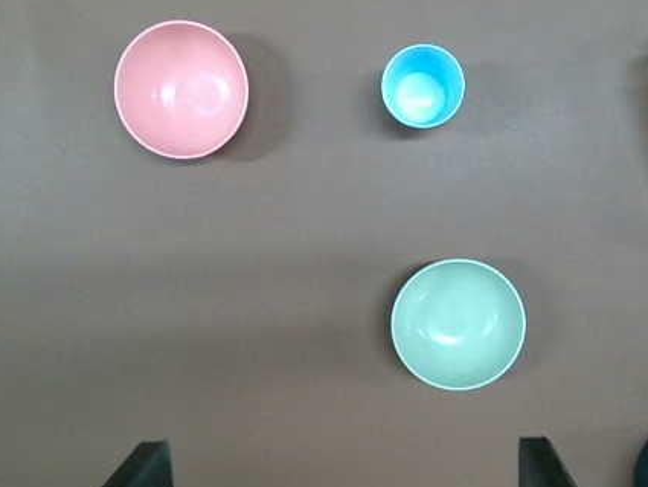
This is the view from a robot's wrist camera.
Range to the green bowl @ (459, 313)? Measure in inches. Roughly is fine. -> Close to 25 in.
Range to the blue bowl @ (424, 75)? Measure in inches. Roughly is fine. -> Close to 24 in.
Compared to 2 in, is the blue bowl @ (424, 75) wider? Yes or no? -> Yes.
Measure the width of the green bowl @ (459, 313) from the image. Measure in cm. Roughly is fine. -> It measures about 14 cm.
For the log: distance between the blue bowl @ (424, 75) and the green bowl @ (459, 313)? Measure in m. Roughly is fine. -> About 0.26 m apart.
